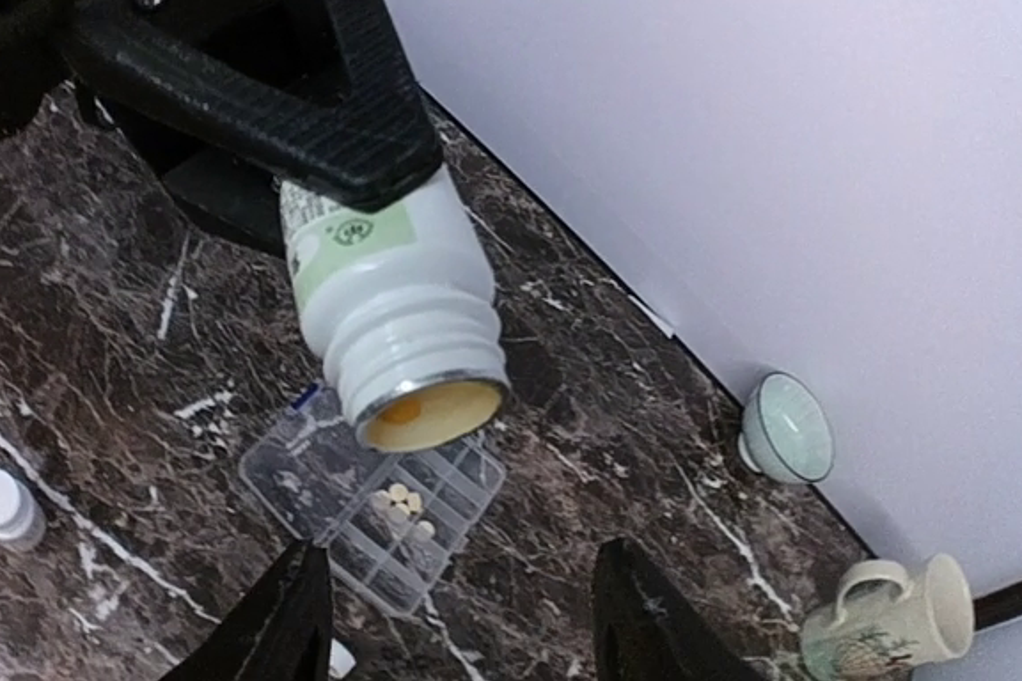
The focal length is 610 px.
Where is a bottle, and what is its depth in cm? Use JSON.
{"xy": [393, 284], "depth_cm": 7.7}
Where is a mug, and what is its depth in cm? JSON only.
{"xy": [893, 621], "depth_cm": 33.0}
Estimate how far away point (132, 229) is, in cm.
39.6
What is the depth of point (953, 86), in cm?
35.7
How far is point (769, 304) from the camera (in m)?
0.53
